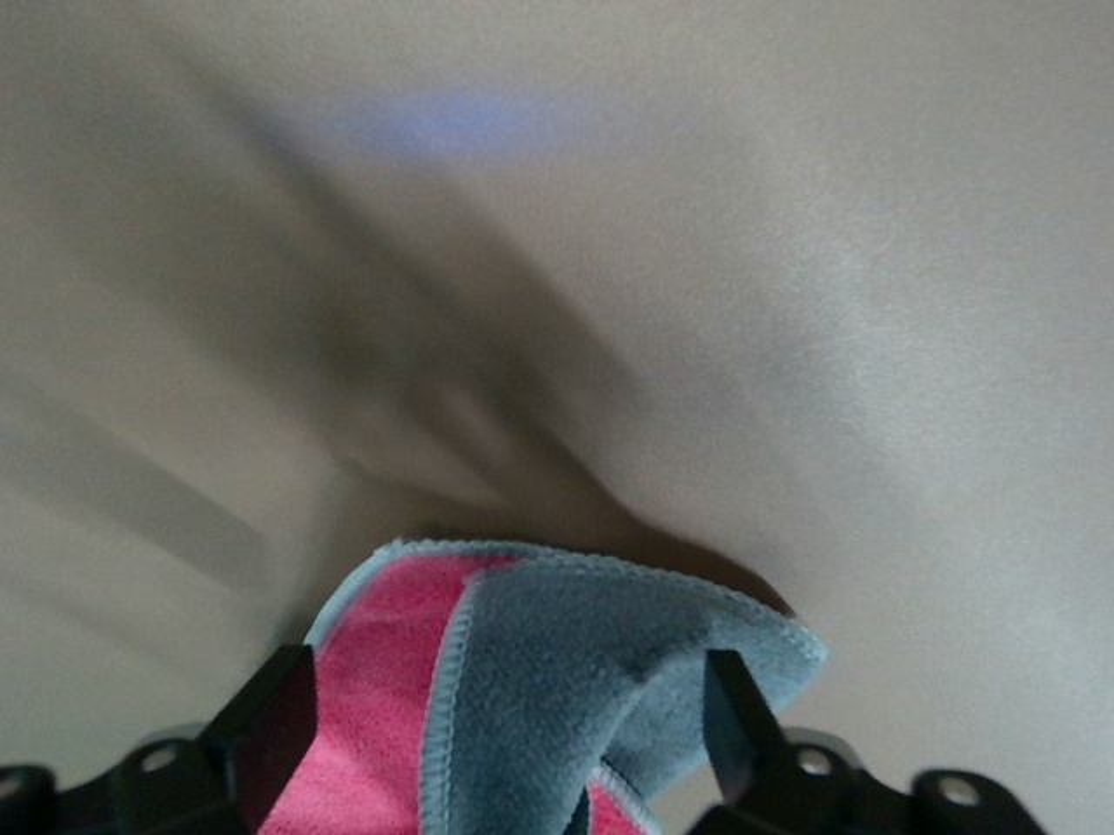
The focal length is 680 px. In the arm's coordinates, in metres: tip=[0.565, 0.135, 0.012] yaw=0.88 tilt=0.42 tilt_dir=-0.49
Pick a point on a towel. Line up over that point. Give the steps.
Towel: at (523, 681)
Going straight down, the gripper lands at: (517, 665)
Offset right in the image ≈ 0.002 m
Offset up in the image ≈ 0.017 m (measured parallel to the ground, though from here the point appears below the landing spot)
Image right, in the arm's axes = (cos(yaw), sin(yaw)) = (cos(0.88), sin(0.88)) = (0.637, 0.771)
Image up, in the arm's axes = (-sin(yaw), cos(yaw)) = (-0.771, 0.637)
Move = offset right × image right + offset up × image up = 0.002 × (0.637, 0.771) + 0.017 × (-0.771, 0.637) = (-0.012, 0.012) m
Target = tip + move = (0.565, 0.135) + (-0.012, 0.012) = (0.553, 0.147) m
Length of the move = √((-0.012)² + 0.012²) = 0.017 m
Lined up already (within 0.02 m)? 0.017 < 0.02, so yes
